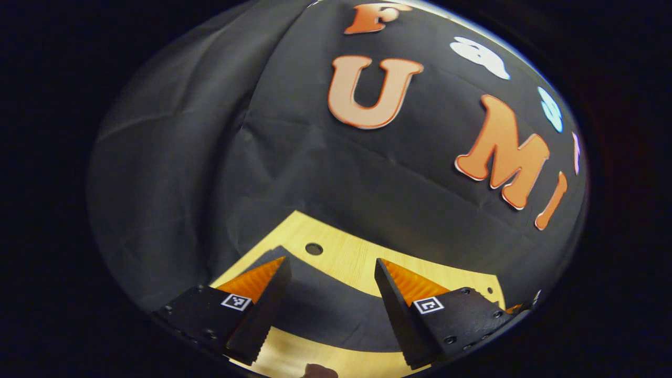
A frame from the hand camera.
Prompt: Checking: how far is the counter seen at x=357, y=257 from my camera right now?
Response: Its depth is about 0.519m.

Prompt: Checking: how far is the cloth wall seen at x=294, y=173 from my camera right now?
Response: Its depth is about 0.629m.

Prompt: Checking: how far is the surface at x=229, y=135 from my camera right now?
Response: Its depth is about 0.512m.

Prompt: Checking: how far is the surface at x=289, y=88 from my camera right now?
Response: Its depth is about 0.459m.

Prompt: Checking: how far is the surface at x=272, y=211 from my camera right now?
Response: Its depth is about 0.731m.

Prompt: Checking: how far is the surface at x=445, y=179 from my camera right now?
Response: Its depth is about 0.406m.

